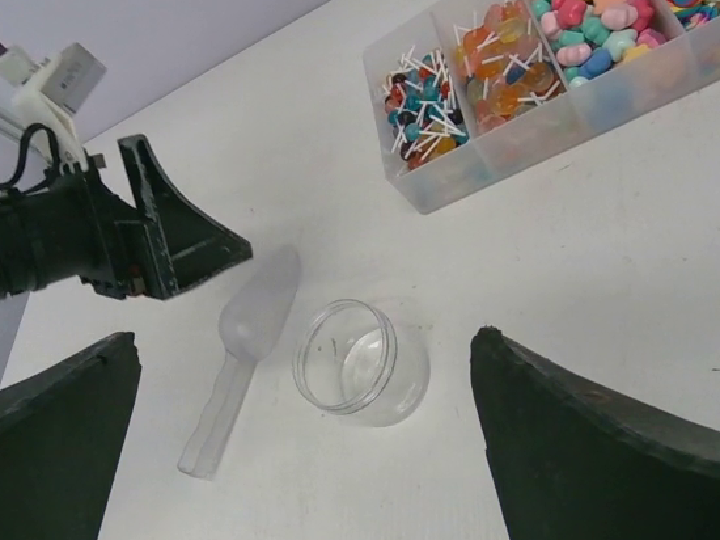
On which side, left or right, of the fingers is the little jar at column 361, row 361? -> Right.
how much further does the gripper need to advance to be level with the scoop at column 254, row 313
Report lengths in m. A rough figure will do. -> Approx. 0.25 meters.
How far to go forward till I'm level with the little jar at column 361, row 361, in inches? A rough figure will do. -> Approx. 6 inches.
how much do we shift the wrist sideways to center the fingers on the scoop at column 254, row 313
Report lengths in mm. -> Left by 52 millimeters.
